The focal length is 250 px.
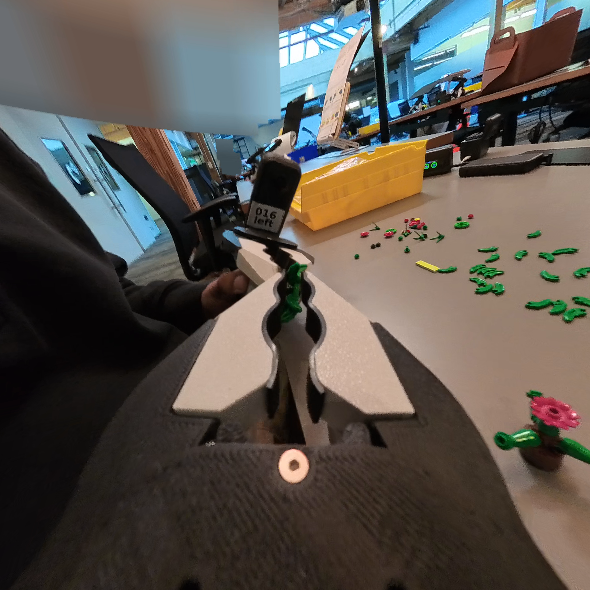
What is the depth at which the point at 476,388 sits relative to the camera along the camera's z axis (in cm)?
16.3

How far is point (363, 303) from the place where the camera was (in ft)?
0.915

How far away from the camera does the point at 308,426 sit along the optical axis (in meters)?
0.176

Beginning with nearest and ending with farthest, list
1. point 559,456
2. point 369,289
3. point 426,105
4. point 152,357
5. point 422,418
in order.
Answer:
1. point 422,418
2. point 559,456
3. point 152,357
4. point 369,289
5. point 426,105

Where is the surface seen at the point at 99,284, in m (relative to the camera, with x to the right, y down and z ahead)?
(-0.173, -0.010, 0.219)

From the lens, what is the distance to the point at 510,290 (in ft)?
0.748

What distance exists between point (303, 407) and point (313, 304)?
0.393 feet

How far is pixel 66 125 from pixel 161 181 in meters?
4.389

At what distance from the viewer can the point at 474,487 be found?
0.050 metres

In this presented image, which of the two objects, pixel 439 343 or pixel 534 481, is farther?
pixel 439 343

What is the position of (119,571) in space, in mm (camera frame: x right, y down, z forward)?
(-27, 42, 38)

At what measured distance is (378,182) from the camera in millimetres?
524

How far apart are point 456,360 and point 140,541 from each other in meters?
0.207

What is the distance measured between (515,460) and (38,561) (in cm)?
18.3

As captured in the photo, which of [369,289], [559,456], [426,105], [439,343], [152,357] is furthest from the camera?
[426,105]

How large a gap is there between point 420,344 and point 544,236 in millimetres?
225

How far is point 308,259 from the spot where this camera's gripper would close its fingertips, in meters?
0.086

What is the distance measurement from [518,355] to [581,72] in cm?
201.1

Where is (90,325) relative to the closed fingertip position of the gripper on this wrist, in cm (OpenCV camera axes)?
(-17.2, 4.0, 5.5)

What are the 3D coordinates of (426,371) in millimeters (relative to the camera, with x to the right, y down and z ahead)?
(40, 23, 75)

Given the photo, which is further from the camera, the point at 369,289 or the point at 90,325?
the point at 369,289

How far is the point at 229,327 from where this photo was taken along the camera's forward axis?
9.1 cm

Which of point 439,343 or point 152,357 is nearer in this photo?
point 439,343

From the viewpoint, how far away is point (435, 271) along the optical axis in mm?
286

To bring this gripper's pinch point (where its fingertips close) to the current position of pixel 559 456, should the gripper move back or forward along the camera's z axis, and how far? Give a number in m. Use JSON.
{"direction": "back", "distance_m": 0.038}

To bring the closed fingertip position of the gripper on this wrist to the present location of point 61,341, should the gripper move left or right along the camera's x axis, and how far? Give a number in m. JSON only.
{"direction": "left", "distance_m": 0.174}

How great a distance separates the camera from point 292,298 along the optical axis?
15.2 cm
